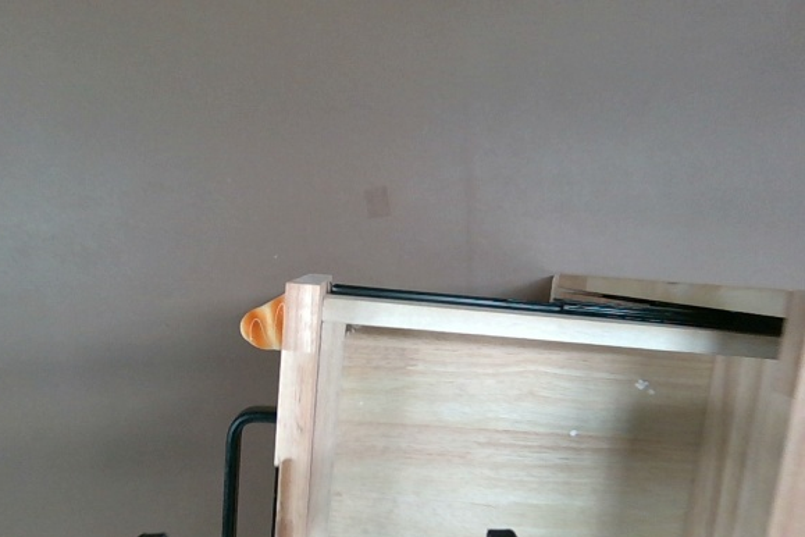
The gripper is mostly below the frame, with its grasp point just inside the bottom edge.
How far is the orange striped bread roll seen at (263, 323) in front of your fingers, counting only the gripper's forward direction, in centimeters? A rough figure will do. 38 cm.
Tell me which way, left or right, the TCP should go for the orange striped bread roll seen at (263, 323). Left.
